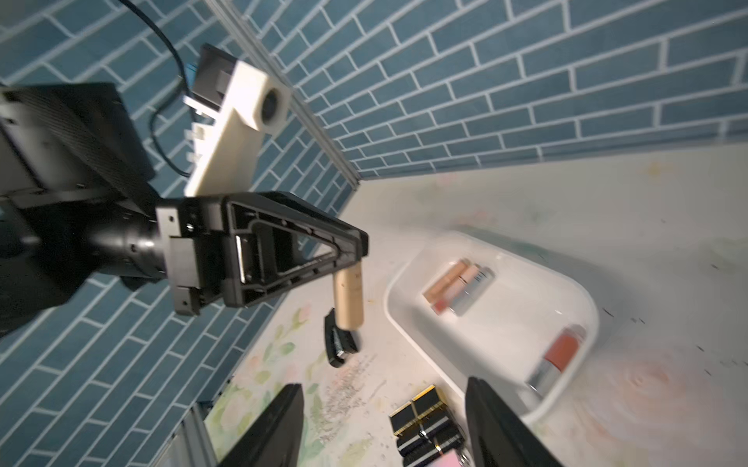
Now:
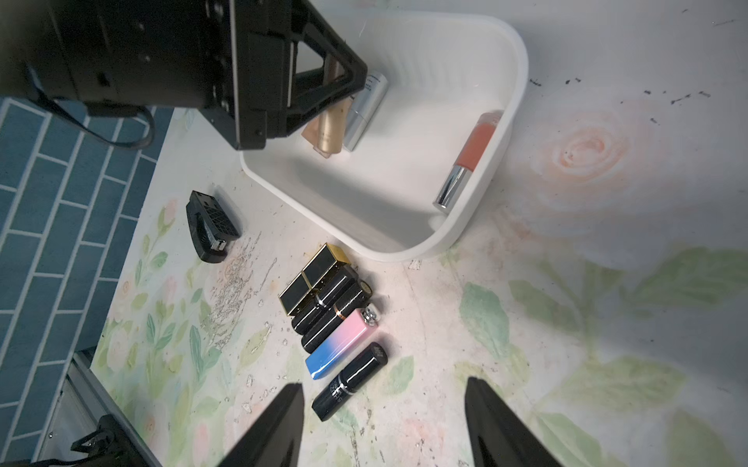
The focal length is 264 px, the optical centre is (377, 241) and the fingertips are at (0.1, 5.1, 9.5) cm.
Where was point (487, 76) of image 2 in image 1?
[569, 305]
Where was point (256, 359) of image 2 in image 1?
[354, 464]
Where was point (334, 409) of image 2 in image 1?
out of view
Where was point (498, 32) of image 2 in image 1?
[576, 290]
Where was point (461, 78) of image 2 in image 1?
[549, 298]
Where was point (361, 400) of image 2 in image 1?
out of view
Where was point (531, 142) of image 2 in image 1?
[607, 357]
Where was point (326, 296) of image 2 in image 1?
[429, 429]
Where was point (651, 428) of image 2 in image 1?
out of view
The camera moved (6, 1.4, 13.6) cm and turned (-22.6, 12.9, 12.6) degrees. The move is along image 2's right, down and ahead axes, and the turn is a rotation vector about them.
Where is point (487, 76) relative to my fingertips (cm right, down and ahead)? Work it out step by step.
In image 1: (569, 305)
Lens distortion: small, but non-square pixels can throw off triangulation
Estimated depth ~ 21.3 cm
Right of the camera ~ 8.9 cm
Down from the camera ~ -12.5 cm
From the fingertips = (right, down, depth) - fingertips = (8.9, -12.5, 21.3) - (0.1, 5.1, 9.5) = (8.8, -17.6, 11.8) cm
Would the fingertips close on that exact spot? no
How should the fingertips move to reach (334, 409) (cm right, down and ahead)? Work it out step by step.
In image 1: out of view, so can't triangulate
Estimated depth ~ 22.1 cm
Right of the camera ~ -3.6 cm
Down from the camera ~ 13.1 cm
From the fingertips = (right, down, depth) - fingertips = (-3.6, 13.1, 22.1) - (0.1, 5.1, 9.5) = (-3.7, 8.0, 12.6) cm
Would the fingertips close on that exact spot? no
